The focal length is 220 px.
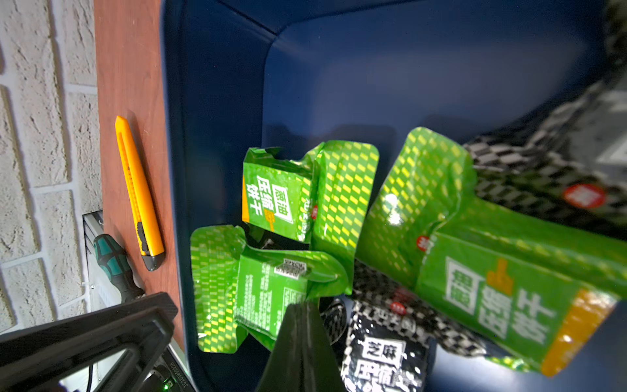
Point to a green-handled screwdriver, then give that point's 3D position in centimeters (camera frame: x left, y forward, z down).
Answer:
(115, 265), at (25.8, 29.8, 9.0)

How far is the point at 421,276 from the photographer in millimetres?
81

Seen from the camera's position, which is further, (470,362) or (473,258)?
(470,362)

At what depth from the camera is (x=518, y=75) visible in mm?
68

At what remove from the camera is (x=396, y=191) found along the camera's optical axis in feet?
0.296

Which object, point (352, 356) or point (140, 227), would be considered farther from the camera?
point (140, 227)

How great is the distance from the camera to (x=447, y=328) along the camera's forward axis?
82 mm

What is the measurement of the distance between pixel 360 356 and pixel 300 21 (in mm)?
145

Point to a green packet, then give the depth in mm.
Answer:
(271, 291), 97 mm

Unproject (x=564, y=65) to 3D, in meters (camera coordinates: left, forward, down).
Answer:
(-0.075, 0.064, -0.035)

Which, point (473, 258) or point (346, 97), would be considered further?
point (346, 97)

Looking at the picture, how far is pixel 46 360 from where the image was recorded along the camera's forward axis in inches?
3.01

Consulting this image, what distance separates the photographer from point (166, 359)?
282mm

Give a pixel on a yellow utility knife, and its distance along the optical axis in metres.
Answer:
(139, 189), 0.227 metres

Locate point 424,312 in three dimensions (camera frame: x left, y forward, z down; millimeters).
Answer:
(-47, 87, 44)

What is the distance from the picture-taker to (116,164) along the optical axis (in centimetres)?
28.4

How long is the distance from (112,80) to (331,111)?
0.277m

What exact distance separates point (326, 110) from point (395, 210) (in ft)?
0.175

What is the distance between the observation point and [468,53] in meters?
0.074
